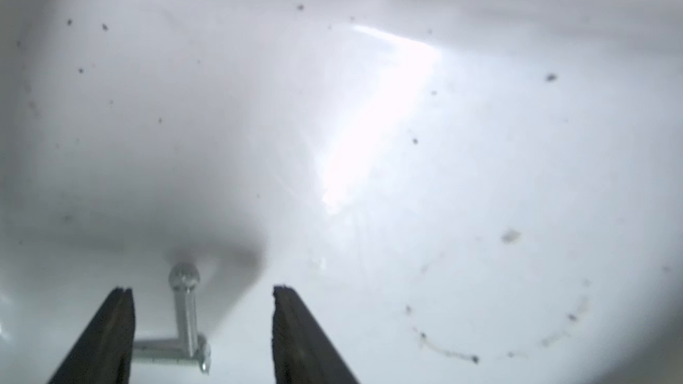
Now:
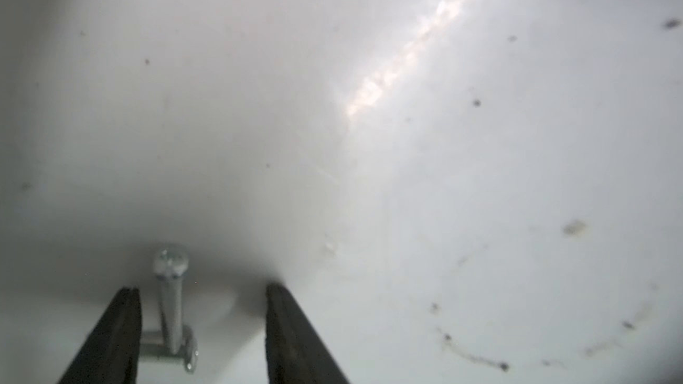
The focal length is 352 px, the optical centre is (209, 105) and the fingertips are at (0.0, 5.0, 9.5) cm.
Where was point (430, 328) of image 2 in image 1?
[407, 327]
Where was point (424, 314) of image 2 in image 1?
[401, 315]
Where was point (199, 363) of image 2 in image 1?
[213, 364]
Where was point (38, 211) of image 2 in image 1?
[75, 235]
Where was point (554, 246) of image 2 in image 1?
[497, 252]
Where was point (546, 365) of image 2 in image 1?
[511, 357]
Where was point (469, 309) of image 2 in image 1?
[438, 309]
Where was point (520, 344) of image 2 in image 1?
[486, 339]
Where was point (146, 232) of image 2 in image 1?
[167, 250]
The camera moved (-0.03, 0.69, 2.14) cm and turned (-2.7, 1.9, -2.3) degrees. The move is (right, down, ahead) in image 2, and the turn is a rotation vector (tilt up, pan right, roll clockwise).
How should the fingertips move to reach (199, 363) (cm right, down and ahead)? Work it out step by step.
Same point in image 1: (213, 364)
Lens distortion: small
Corrected for the turn = (213, 364) rotated by (2.7, -1.9, 2.3) degrees = (192, 339)
Parallax in y = 339 - 363 = -24 px
Pixels from centre = 339 - 105 = 234 px
Depth = (focal length * move down - pixels from centre * move ahead) / parallax = (352 * 0.69 - 234 * 2.14) / (-24) = (242.88 - 500.76) / (-24) = -257.88 / (-24) = 10.7 cm
Right of the camera: about -0.3 cm
Down from the camera: about 7.3 cm
From the fingertips = (right, down, depth) - fingertips = (-0.3, 7.3, 10.7) - (0.0, 5.0, 9.5) = (-0.3, 2.3, 1.2) cm
Would the fingertips close on that exact spot? no
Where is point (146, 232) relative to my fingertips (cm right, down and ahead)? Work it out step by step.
Same point in image 1: (167, 250)
Lens distortion: small
Corrected for the turn = (167, 250) rotated by (2.7, -1.9, 2.3) degrees = (151, 230)
Parallax in x = 151 - 146 = 5 px, too small to triangulate
Depth by eye: about 8.7 cm
Right of the camera: about -1.6 cm
Down from the camera: about 3.0 cm
From the fingertips = (right, down, depth) - fingertips = (-1.6, 3.0, 8.7) - (0.0, 5.0, 9.5) = (-1.6, -2.0, -0.8) cm
Would the fingertips close on that exact spot? no
